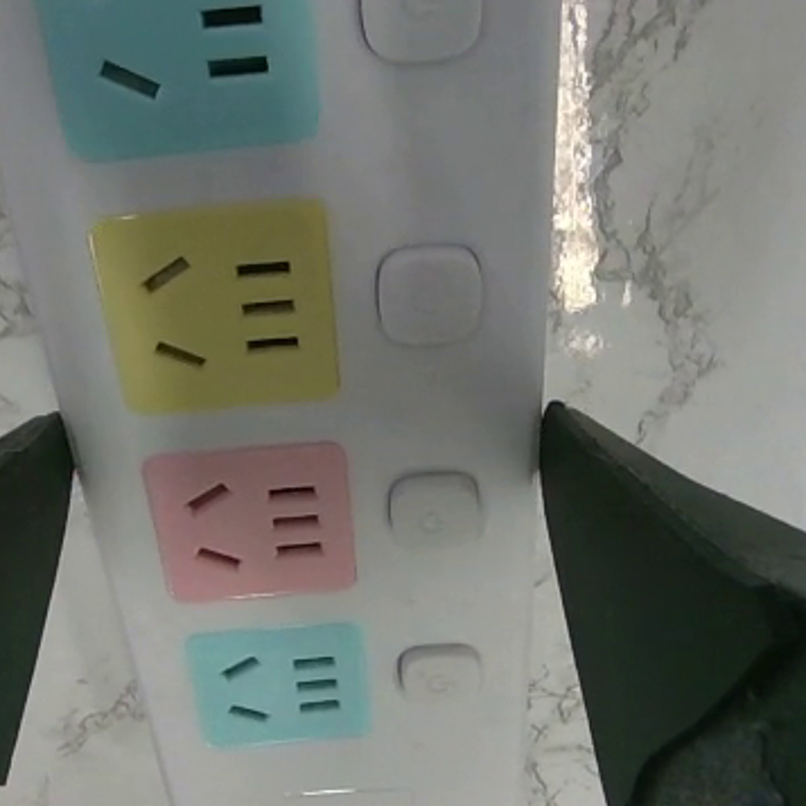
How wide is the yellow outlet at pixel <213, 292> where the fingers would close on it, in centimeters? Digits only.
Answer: 3.3
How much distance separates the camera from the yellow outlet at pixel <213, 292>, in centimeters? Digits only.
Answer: 12.7
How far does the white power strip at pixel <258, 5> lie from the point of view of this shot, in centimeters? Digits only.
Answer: 10.9
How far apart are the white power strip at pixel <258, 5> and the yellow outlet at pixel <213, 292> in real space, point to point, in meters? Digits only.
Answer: 0.040
